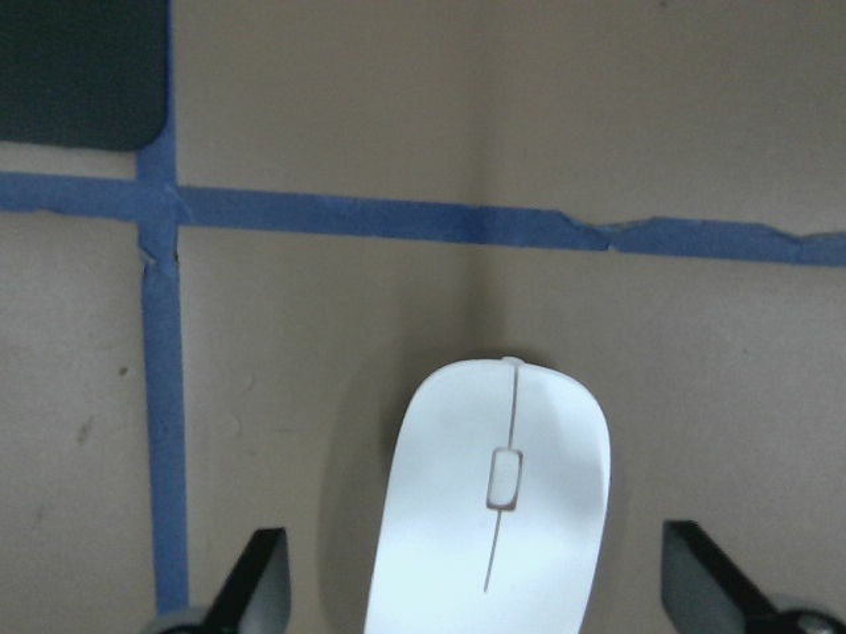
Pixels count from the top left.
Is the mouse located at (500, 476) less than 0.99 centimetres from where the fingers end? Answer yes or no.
No.
